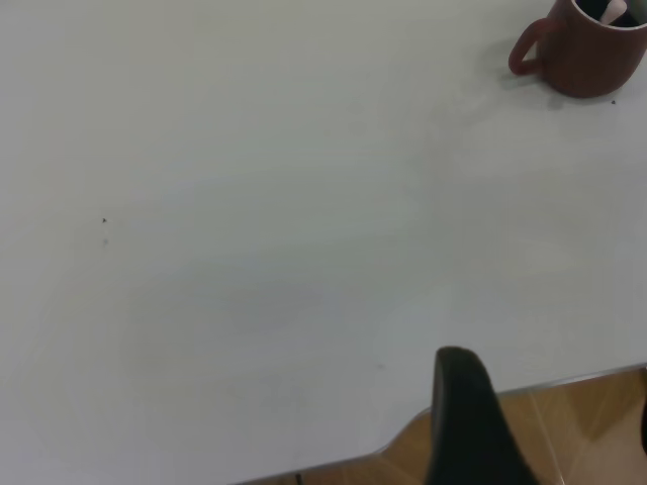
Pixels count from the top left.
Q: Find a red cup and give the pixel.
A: 586,45
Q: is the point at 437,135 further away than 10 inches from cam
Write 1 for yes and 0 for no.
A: 1
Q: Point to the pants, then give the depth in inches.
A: pants not found
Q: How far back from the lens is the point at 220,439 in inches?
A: 18.0
